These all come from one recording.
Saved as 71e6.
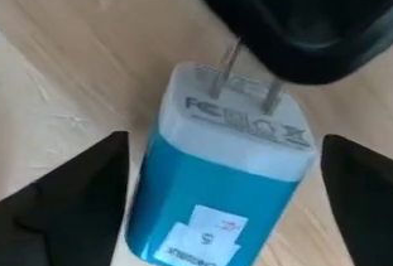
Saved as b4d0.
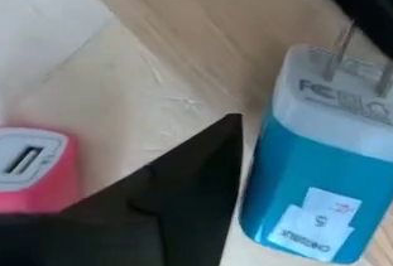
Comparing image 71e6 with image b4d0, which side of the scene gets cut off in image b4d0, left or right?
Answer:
right
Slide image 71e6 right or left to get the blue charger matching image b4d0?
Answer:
right
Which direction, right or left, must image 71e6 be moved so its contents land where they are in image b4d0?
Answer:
right
